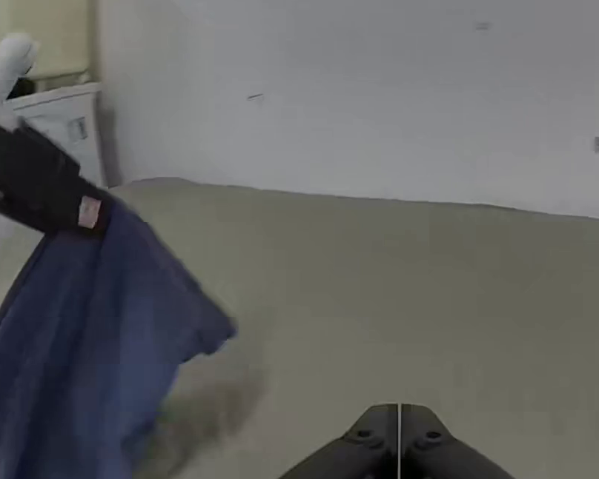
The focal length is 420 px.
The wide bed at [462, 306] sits 58.8 cm from the camera.
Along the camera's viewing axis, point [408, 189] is 114.8 cm out.
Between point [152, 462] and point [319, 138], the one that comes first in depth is point [152, 462].
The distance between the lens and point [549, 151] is 94.4 cm.
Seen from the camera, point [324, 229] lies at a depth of 93.1 cm.
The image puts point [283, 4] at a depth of 109.8 cm.
